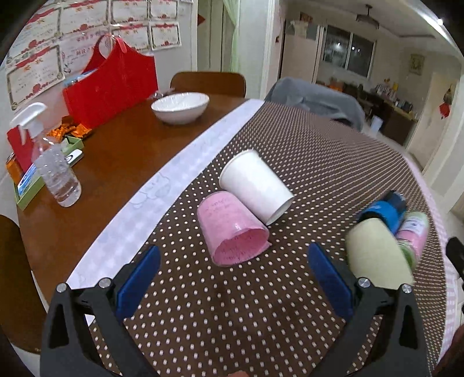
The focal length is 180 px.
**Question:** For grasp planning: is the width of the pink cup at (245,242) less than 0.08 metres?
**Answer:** yes

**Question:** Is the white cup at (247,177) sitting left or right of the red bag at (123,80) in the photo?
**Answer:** right

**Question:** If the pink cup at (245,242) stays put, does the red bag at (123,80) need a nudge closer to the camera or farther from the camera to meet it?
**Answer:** closer

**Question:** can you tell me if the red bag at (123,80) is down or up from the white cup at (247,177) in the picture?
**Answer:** up

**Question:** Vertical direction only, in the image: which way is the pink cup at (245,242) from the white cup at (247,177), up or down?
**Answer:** down

